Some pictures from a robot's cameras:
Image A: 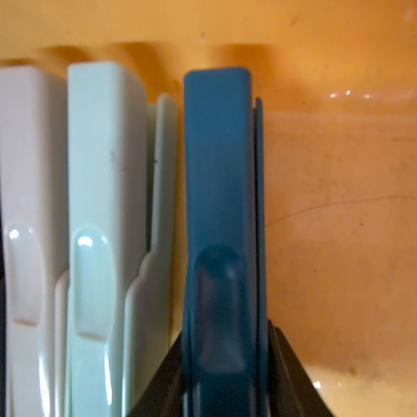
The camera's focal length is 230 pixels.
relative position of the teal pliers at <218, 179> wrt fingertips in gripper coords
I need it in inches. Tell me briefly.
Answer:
Shift 0.2 inches left, 2.5 inches up and 0.3 inches forward.
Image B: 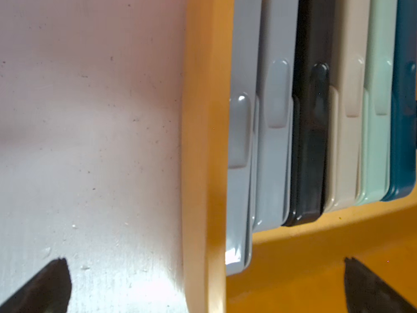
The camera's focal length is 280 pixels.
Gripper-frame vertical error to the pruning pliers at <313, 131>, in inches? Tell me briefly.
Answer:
0.3 inches up in the tool frame.
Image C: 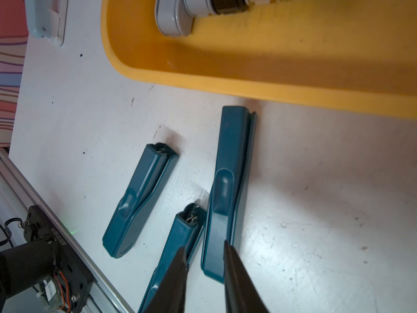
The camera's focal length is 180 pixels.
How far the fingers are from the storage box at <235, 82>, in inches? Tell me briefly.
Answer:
Around 3.6 inches, I'd say.
